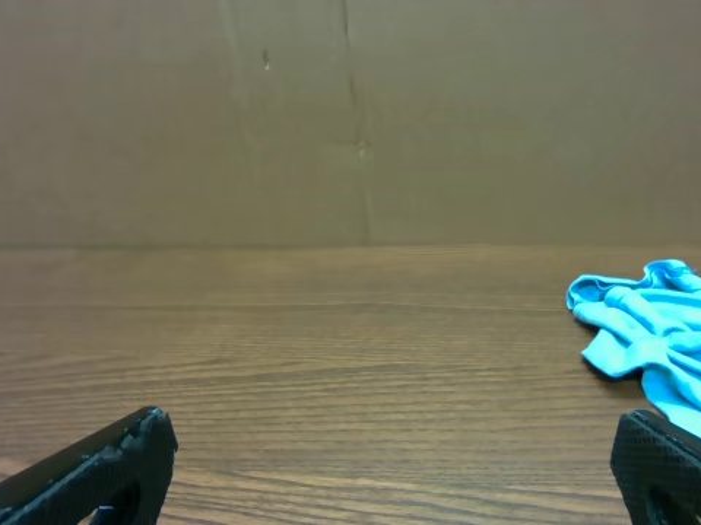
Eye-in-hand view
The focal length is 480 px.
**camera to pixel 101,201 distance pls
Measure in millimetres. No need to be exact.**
702 mm

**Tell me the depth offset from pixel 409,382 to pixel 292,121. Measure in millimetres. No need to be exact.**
211 mm

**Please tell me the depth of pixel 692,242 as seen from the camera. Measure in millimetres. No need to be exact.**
555 mm

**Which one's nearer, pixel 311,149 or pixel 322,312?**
pixel 322,312

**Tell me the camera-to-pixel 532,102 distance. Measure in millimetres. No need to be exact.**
530 mm

